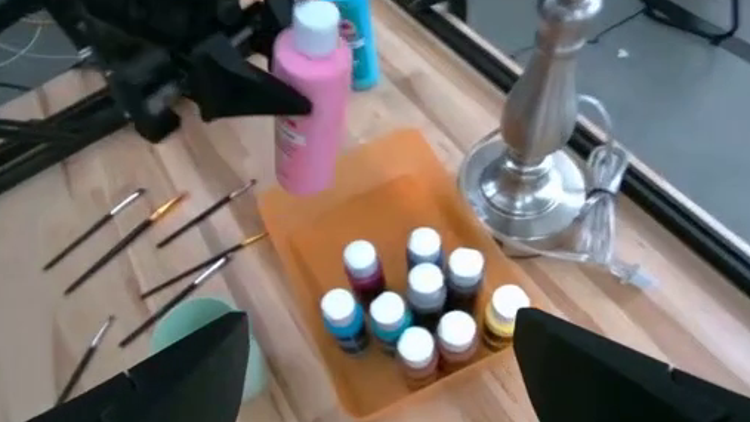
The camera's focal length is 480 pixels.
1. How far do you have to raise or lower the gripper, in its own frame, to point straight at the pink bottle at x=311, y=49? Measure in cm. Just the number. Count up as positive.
6.5
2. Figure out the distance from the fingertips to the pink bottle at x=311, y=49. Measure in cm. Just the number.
23.5
